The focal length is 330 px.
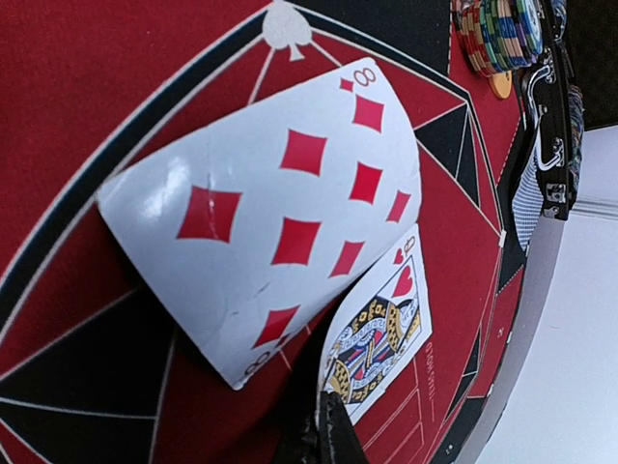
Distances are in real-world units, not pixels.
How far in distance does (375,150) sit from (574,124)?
1.227 feet

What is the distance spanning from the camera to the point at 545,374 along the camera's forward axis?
1.448 feet

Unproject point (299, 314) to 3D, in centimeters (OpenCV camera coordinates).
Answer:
(-0.3, 2.1, 7.8)

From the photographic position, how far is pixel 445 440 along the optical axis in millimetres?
213

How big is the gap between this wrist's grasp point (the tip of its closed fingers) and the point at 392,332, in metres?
0.040

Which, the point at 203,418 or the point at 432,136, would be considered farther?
the point at 432,136

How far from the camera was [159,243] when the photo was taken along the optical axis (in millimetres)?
54

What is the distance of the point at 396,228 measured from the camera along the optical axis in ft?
0.327

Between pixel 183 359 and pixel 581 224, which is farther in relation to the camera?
pixel 581 224

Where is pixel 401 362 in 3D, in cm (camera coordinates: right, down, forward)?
(3.7, 5.7, 12.9)

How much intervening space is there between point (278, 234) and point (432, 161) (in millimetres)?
83

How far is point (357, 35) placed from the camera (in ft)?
0.288

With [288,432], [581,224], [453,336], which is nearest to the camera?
[288,432]

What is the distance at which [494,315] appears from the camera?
226 millimetres

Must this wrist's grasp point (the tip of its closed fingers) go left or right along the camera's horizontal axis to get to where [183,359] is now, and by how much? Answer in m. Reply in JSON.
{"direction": "left", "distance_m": 0.031}

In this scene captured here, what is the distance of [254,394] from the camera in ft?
0.266

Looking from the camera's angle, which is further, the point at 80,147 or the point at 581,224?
the point at 581,224

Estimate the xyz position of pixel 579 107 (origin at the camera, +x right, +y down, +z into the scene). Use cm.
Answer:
(35.0, -15.9, 31.1)

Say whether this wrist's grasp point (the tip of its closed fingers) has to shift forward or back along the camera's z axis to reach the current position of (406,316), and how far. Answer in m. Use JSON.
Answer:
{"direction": "forward", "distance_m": 0.029}

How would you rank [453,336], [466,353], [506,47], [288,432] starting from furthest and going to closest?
[466,353] → [453,336] → [506,47] → [288,432]

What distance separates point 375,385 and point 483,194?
0.391 feet

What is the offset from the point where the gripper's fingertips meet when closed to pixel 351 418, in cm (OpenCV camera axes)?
(1.3, 1.9, 2.2)

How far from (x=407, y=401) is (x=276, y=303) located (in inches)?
4.60

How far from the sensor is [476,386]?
23.5cm

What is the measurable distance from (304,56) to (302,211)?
1.61 inches

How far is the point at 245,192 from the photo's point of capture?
0.063m

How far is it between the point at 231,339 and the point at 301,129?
4.8cm
